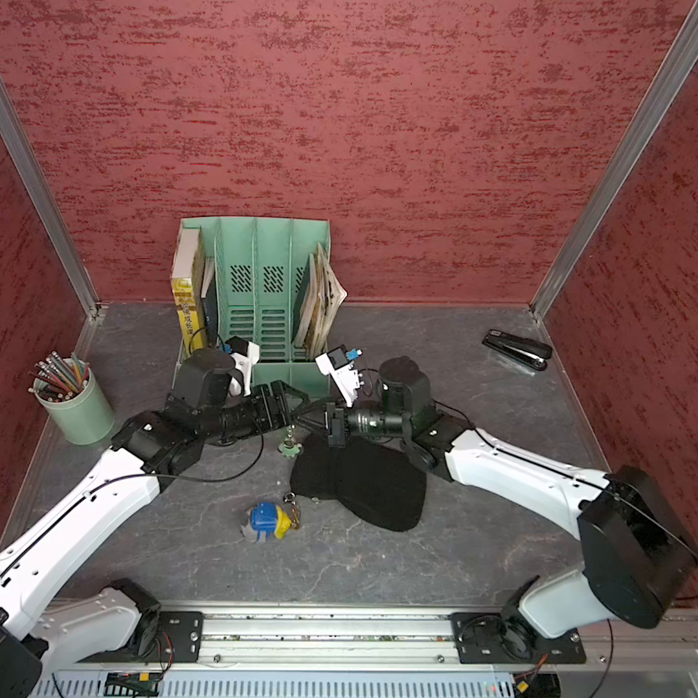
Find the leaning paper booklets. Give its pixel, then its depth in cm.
(326, 294), 95.1 cm
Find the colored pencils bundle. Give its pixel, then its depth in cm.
(56, 377), 91.0 cm
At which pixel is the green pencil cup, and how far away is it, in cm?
(86, 417), 91.6 cm
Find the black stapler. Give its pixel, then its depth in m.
(537, 354), 1.098 m
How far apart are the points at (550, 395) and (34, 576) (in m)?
1.05
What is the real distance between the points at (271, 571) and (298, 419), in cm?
28.7
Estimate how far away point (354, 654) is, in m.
0.75
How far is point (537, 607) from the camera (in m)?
0.62
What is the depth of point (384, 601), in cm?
79.5
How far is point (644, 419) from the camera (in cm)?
90.8
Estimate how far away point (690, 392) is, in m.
0.80
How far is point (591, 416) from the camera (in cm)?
107.1
